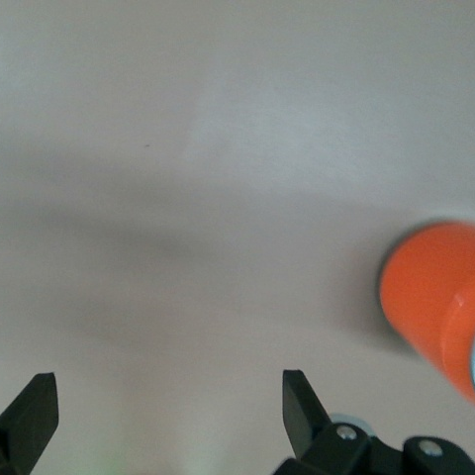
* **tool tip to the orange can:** 36.9 cm
